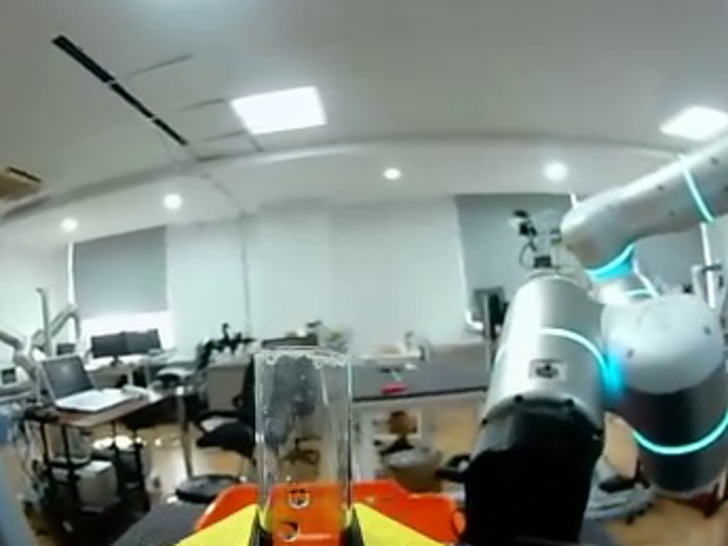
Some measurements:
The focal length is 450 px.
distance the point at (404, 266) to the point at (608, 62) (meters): 3.32
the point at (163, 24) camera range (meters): 1.88
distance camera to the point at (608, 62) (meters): 2.51
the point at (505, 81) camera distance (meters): 2.90
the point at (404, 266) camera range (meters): 5.25
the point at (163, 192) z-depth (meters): 4.19
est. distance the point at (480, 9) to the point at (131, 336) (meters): 5.08
